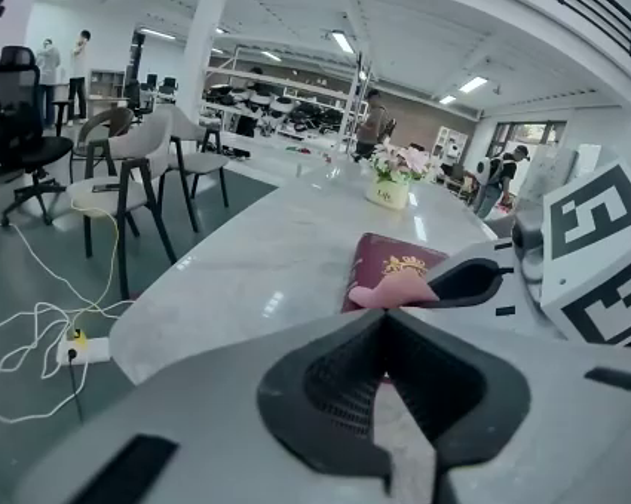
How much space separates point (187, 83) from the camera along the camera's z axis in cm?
225.9

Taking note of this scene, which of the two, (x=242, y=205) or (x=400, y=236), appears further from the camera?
(x=242, y=205)

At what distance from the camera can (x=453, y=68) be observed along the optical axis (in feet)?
8.67

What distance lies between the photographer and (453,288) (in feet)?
0.56

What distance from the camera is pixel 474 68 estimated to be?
2.33 meters

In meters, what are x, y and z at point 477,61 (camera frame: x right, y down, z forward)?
(2.309, -2.833, 1.975)

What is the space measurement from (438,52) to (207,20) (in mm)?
3509

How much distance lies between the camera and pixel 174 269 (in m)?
0.29

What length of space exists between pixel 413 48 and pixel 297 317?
14.637ft

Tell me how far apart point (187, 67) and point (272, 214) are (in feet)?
10.25

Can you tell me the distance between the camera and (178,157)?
130.3 cm

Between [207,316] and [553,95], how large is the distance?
498.6cm

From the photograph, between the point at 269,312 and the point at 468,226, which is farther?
the point at 468,226

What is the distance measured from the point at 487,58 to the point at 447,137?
181.1cm

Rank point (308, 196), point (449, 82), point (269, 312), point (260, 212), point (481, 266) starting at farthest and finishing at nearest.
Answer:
1. point (449, 82)
2. point (308, 196)
3. point (260, 212)
4. point (269, 312)
5. point (481, 266)

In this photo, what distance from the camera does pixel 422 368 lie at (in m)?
0.08

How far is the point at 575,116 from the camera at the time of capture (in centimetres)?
151.7

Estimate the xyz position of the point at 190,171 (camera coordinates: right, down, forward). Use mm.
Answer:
(-840, -484, 1396)

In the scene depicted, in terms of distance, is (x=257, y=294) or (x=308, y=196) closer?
(x=257, y=294)

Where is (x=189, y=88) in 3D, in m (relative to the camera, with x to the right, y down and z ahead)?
(-1.709, -1.884, 2.285)

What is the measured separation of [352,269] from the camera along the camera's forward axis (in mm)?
310

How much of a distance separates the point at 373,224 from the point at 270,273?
0.28 metres

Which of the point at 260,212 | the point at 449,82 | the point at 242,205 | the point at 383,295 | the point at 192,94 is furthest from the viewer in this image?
the point at 449,82
